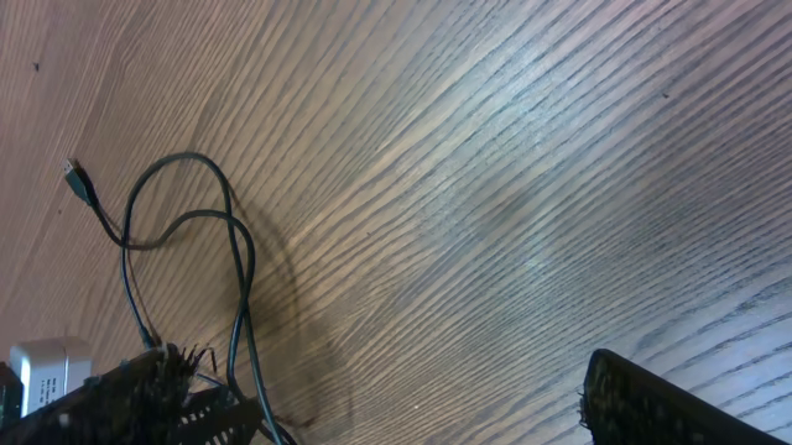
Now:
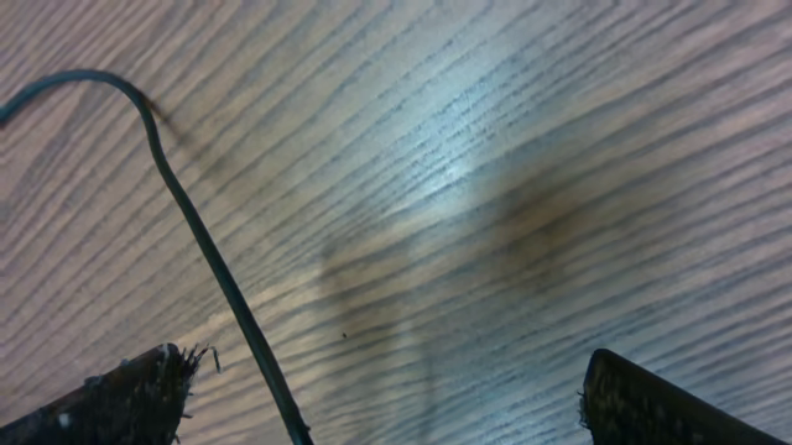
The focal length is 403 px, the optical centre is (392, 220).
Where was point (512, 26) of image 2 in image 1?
[429, 18]
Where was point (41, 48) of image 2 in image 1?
[174, 95]
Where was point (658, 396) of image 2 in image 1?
on the gripper
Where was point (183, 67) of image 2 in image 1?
[251, 87]
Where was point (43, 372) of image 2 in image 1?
[201, 297]
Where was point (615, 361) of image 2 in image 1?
on the gripper
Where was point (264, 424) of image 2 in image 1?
[331, 303]
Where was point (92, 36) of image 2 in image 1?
[199, 81]
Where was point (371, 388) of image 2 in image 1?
[389, 266]
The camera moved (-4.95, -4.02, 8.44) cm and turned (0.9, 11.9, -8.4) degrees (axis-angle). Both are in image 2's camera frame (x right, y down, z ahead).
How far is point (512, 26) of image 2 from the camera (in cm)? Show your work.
Same point in image 1: (429, 18)
Lens distortion: small
Without the rotation = (429, 18) rotated by (-0.9, -11.9, 8.4) degrees = (374, 28)
Parallax in x = 374 − 512 = -138 px
Pixels from centre = 374 − 392 = -18 px
Depth = (focal length × move right − pixels from centre × move ahead) ÷ parallax = (403 × (-4.95) − (-18) × 8.44) ÷ (-138) = (-1994.85 − (-151.92)) ÷ (-138) = -1842.93 ÷ (-138) = 13.4 cm
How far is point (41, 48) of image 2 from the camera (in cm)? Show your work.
Same point in image 1: (174, 95)
Lens distortion: small
Without the rotation = (174, 95) rotated by (-0.9, -11.9, 8.4) degrees = (77, 43)
Parallax in x = 77 − 41 = 36 px
Pixels from centre = 77 − 392 = -315 px
Depth = (focal length × move right − pixels from centre × move ahead) ÷ parallax = (403 × (-4.95) − (-315) × 8.44) ÷ 36 = (-1994.85 − (-2658.6)) ÷ 36 = 663.75 ÷ 36 = 18.4 cm
